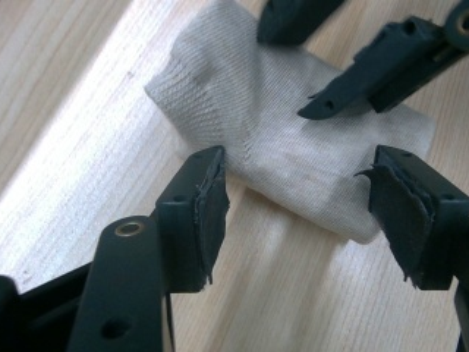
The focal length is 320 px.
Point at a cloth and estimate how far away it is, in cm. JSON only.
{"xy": [232, 87], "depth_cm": 9.0}
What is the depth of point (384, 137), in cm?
10.0
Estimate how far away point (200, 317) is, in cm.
11.1
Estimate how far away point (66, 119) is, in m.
0.120
